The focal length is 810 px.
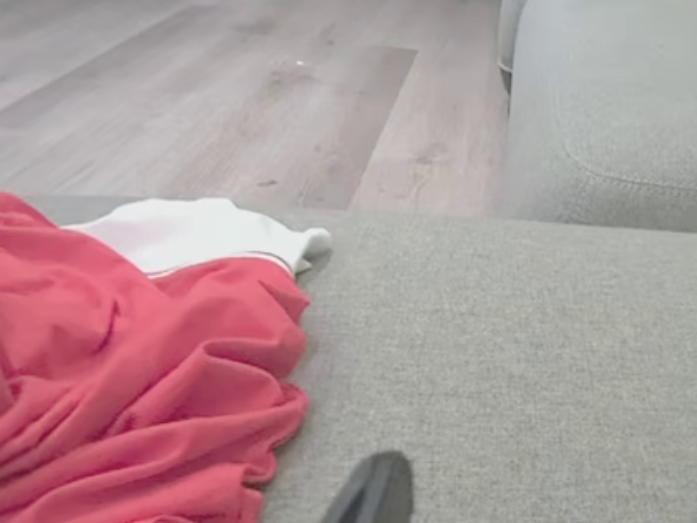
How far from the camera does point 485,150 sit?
1751mm

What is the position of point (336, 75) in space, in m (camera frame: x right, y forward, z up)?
(-0.017, 2.219, 0.461)

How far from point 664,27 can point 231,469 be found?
952 millimetres

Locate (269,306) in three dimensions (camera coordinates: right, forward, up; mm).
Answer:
(-26, 294, -16)

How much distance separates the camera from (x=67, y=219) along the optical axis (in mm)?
482

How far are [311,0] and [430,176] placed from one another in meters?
1.632

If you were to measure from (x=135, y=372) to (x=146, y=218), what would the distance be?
16.8 cm

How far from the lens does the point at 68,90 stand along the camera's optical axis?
6.624 feet

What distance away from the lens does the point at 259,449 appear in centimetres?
26.5

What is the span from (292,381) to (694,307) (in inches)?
7.20

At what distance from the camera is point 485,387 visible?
30.1cm

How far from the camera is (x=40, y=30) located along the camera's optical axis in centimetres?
248.6

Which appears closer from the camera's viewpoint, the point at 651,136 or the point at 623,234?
the point at 623,234

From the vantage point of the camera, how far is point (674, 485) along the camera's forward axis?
245mm

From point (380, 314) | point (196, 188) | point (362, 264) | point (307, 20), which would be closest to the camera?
point (380, 314)

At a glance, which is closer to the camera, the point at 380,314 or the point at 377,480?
the point at 377,480

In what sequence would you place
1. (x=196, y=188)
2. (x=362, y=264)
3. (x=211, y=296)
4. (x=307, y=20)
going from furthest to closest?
1. (x=307, y=20)
2. (x=196, y=188)
3. (x=362, y=264)
4. (x=211, y=296)

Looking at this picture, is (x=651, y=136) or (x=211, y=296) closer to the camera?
(x=211, y=296)

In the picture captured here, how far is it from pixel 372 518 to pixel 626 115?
706mm

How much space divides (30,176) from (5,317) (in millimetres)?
1356

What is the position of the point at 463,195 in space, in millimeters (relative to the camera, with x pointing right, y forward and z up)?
(212, 1532, 124)

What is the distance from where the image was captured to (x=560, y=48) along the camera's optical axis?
3.338 feet

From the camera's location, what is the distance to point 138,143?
1730mm
